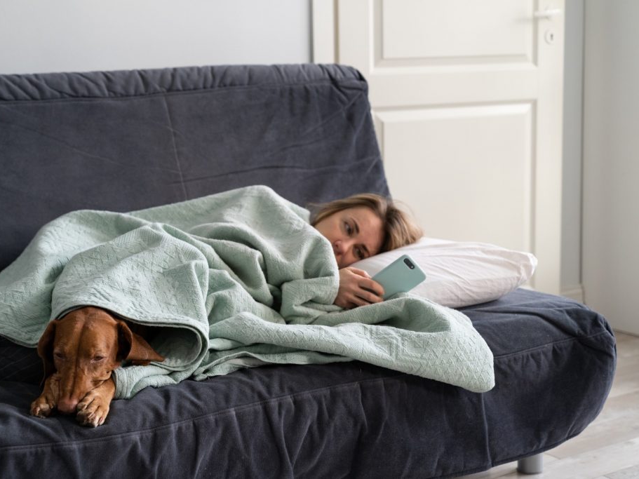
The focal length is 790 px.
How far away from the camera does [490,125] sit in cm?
276

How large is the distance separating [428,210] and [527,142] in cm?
46

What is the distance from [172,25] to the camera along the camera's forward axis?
226cm

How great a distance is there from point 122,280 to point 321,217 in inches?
23.7

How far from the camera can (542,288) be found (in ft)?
9.56

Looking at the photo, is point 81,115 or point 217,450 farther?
point 81,115

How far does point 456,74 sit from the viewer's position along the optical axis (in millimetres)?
2661

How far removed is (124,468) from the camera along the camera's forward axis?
44.4 inches

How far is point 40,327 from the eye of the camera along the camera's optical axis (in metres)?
1.37

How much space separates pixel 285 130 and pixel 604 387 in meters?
0.97

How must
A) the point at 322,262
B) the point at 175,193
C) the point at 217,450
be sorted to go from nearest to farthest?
the point at 217,450 → the point at 322,262 → the point at 175,193

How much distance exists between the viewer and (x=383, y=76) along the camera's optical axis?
2554mm

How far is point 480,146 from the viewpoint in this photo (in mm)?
2745

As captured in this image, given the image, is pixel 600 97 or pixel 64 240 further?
pixel 600 97

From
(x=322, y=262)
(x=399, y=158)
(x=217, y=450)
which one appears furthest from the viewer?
(x=399, y=158)

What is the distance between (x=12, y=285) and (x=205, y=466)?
1.62ft

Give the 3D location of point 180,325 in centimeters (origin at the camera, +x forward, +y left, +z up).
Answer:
(129, 23, -14)

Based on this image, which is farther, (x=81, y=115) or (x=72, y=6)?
(x=72, y=6)

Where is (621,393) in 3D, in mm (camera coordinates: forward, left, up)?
(2271, -860, -439)

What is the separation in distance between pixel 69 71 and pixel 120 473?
51.1 inches

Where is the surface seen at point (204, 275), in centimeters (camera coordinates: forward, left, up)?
(143, 21, -7)

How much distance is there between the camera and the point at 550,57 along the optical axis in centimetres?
280

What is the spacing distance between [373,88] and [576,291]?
1.18m
